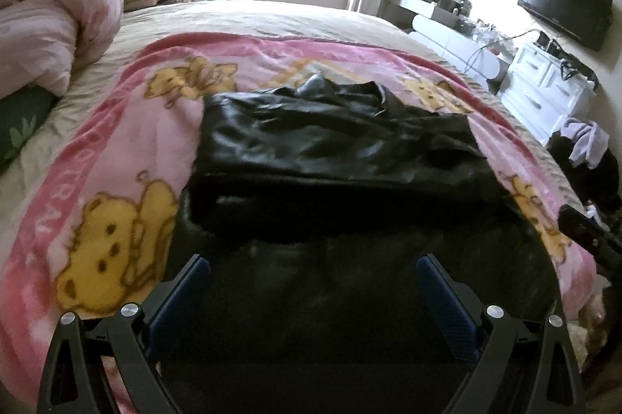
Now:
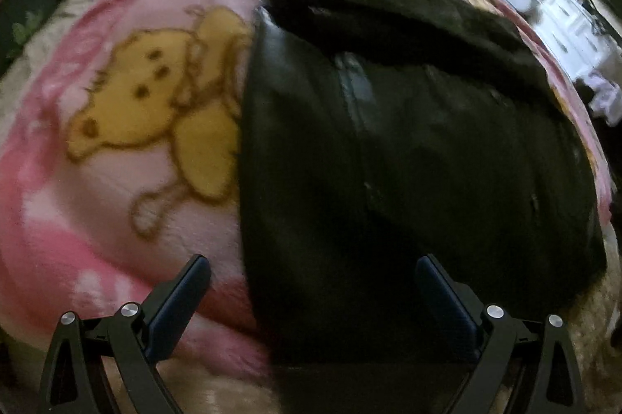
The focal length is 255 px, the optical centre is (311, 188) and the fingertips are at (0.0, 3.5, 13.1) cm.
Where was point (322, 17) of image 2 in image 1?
[227, 206]
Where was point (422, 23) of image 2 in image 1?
[329, 185]
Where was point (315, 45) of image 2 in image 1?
[222, 235]
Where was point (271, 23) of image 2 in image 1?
[188, 213]
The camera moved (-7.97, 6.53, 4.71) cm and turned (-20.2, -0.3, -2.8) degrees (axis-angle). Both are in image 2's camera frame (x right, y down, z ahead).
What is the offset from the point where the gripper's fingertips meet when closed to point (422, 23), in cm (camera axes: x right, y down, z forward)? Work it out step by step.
Same point in image 1: (329, 185)
Lens distortion: too large to triangulate
Depth by eye ≈ 17.8 cm
Right of the camera ≈ 10.1 cm
Down from the camera ≈ -15.0 cm
From the fingertips = (right, down, depth) - fingertips = (10.1, -15.0, 17.8) - (0.0, 3.5, 13.1) = (10.1, -18.5, 4.7) cm
Between the fingers? no
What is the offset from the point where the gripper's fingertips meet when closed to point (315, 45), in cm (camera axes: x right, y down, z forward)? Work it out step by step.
Same point in image 1: (222, 235)
Lens distortion: too large to triangulate
Depth by eye ≈ 16.4 cm
Right of the camera ≈ 0.3 cm
Down from the camera ≈ -10.4 cm
From the fingertips = (right, down, depth) - fingertips = (0.3, -10.4, 16.4) - (0.0, 3.5, 13.1) = (0.3, -13.9, 3.3) cm
Between the fingers? no
